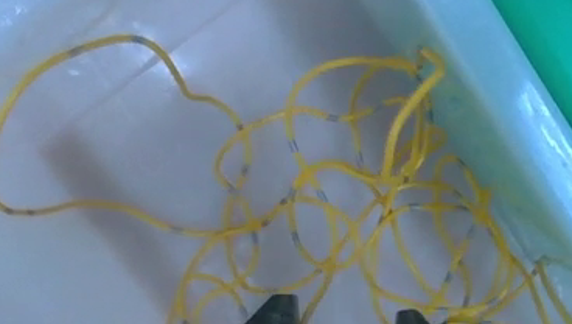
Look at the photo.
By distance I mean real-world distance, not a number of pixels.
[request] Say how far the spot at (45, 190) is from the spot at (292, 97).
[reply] 3 inches
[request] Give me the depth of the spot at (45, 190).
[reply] 7 inches
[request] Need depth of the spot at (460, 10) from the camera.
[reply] 4 inches
